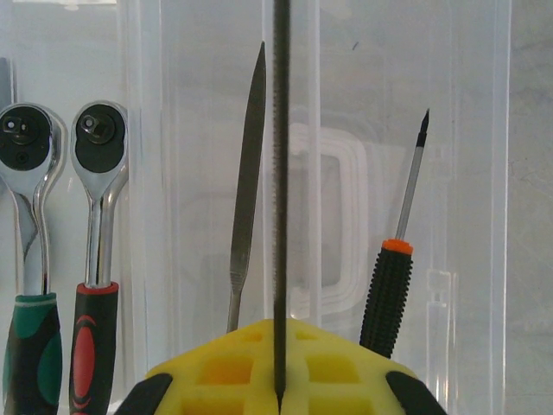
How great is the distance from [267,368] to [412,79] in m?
0.232

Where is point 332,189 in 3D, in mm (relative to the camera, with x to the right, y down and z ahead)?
(42, -13, 238)

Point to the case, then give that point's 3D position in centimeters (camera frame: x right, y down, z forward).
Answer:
(346, 130), at (5.2, -5.5, 23.7)

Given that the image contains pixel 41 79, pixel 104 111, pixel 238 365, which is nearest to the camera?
pixel 238 365

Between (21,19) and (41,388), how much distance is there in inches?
9.32

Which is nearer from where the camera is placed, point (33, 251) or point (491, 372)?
point (33, 251)

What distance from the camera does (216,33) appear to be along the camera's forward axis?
0.773 feet

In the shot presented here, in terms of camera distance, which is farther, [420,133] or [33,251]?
[420,133]

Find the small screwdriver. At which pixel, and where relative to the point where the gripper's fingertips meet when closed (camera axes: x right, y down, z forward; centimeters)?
(390, 295), offset (4.1, -0.4, 2.8)

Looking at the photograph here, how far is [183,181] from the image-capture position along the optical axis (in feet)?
0.781

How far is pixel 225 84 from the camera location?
0.236 meters

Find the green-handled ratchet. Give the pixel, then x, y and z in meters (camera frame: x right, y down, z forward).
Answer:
[25, 147], at (-0.108, -0.027, 0.147)

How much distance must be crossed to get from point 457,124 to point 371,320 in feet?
0.589

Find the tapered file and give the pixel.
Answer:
[251,156]

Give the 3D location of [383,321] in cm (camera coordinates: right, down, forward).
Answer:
(4.0, 4.0, 12.1)

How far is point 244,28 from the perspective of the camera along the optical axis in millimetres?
235

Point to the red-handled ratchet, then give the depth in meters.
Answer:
(100,138), 0.148 meters

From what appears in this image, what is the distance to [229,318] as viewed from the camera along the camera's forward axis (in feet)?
0.768

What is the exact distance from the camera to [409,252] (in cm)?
12.4

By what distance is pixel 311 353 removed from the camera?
7.0 centimetres

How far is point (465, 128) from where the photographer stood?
0.779ft

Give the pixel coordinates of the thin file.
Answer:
(280,172)

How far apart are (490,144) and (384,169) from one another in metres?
0.078
